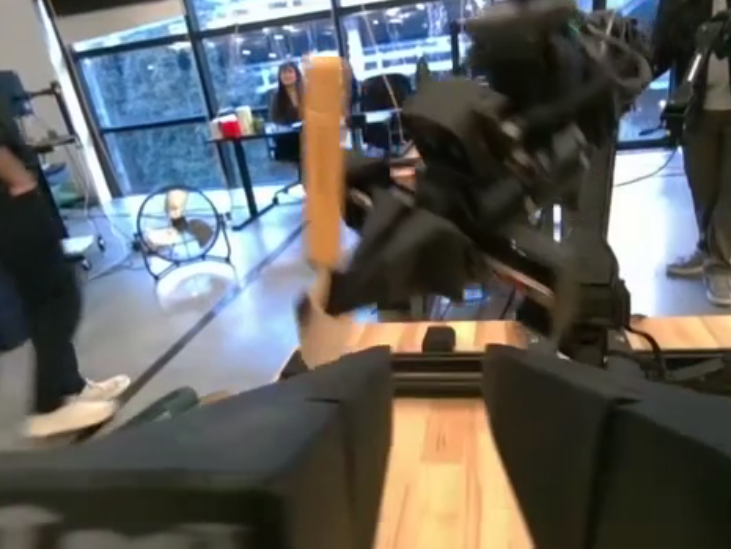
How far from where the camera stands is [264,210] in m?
4.539

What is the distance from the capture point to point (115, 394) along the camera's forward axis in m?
2.334

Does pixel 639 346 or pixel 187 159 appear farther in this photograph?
pixel 187 159

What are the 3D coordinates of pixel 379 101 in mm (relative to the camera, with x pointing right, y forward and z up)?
(109, 3760, 1270)

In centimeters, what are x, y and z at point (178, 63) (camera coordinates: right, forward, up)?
(-162.7, 454.5, 184.0)

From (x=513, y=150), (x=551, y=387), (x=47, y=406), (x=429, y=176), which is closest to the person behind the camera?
(x=551, y=387)

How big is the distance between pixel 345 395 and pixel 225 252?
3810 millimetres

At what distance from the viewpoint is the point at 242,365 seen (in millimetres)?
2405

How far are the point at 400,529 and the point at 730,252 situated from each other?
227.9cm

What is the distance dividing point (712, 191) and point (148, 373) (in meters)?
2.605

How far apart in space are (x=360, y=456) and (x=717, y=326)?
72.5 cm

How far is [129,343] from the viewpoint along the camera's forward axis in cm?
277.9

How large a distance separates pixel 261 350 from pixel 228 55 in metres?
3.037

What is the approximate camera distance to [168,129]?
4.781m

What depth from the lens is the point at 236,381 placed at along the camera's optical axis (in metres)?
2.287

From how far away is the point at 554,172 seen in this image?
0.886 ft

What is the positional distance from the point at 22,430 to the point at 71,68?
379.6 centimetres

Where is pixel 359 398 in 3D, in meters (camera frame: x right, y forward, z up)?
(-0.001, 0.074, -0.018)

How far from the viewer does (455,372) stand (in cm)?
62.6

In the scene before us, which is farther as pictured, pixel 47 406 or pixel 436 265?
pixel 47 406

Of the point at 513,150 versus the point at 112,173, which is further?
the point at 112,173

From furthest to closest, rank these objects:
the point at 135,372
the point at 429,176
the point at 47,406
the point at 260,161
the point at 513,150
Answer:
the point at 260,161 → the point at 135,372 → the point at 47,406 → the point at 429,176 → the point at 513,150

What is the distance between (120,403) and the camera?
228.7cm
